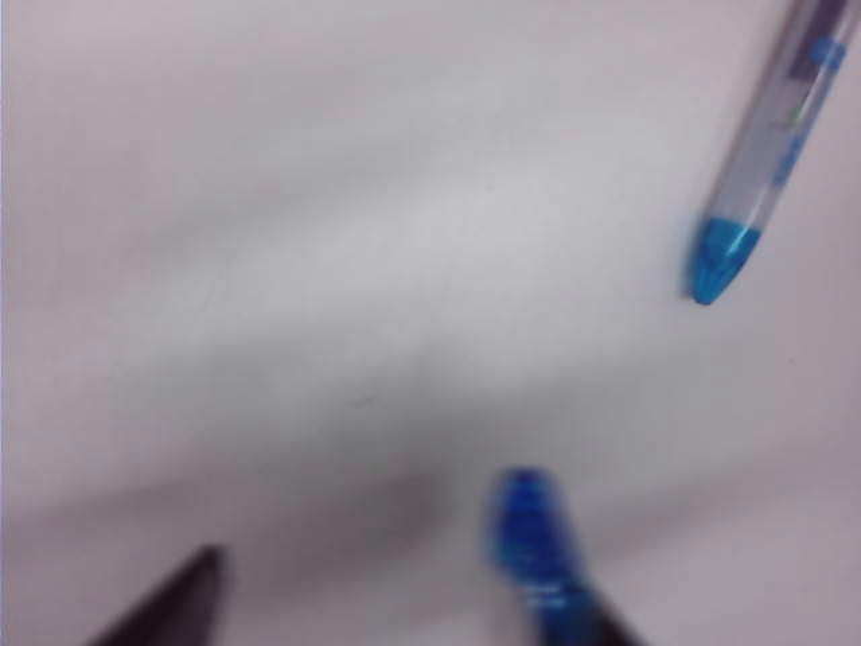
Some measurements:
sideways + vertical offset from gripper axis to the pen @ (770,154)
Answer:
74 millimetres to the right / 50 millimetres up.
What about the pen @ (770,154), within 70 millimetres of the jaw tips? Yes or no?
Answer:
No.
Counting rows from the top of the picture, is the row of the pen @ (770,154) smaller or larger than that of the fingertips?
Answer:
Smaller.
